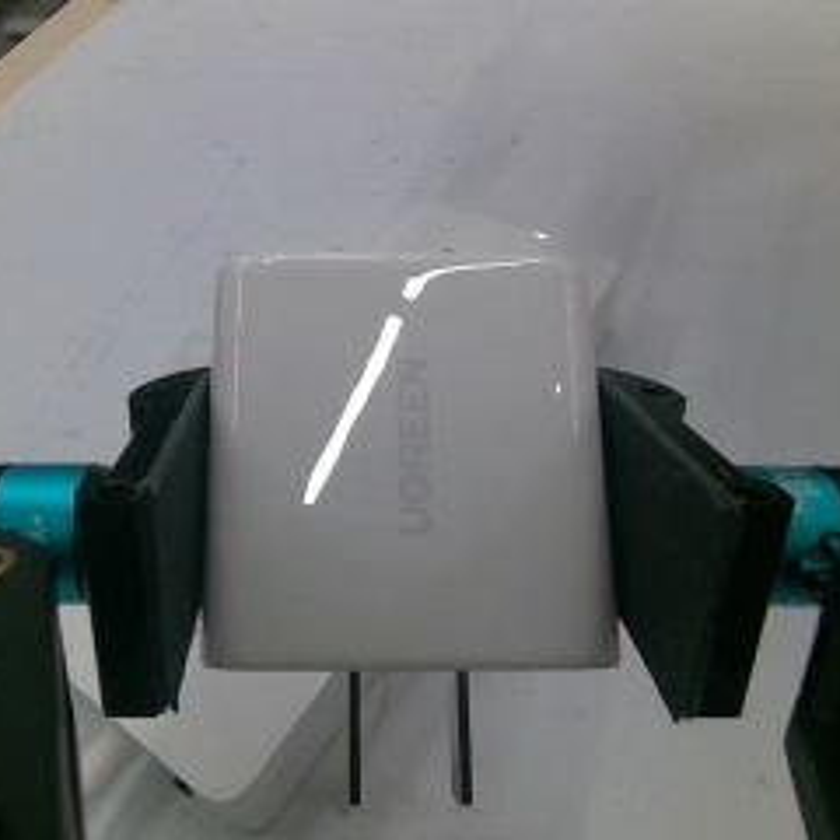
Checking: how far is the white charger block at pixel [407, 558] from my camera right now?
88 mm
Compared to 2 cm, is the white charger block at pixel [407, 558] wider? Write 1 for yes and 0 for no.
1
